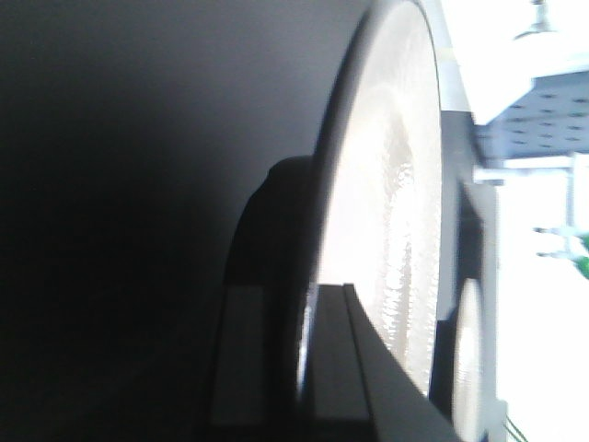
Prompt: what's the real distance the spot at [21, 327] to the spot at [72, 196]
Tell me briefly.
Response: Roughly 0.044 m in a straight line.

Prompt: Is the spot at [118, 46] more remote from the camera than the spot at [39, 108]? Reply YES or NO.
Response: YES

Prompt: Of the spot at [72, 196] and the spot at [264, 333], which one is farther from the camera? Tell me briefly.
Response: The spot at [72, 196], by depth.

Prompt: For the spot at [376, 205] and the spot at [35, 304], whose distance to the camera is larger? Answer in a sentence.
Response: The spot at [376, 205] is further.

Prompt: Give the depth of the spot at [21, 327] relative to the camera. Tell me briefly.
Response: Somewhere near 0.141 m.

Prompt: Kindly provide the distance between the spot at [118, 46] and the spot at [376, 205]. Tell me briefly.
Response: Roughly 0.125 m in a straight line.

